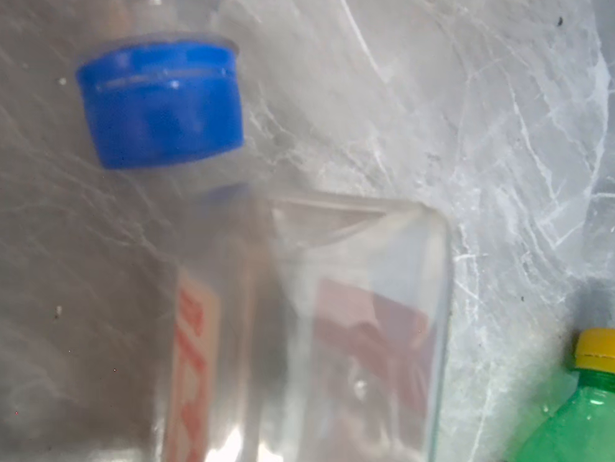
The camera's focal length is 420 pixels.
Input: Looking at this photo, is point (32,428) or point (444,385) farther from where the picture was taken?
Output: point (444,385)
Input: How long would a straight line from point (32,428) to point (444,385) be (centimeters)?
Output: 13.7
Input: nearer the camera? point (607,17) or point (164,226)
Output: point (164,226)
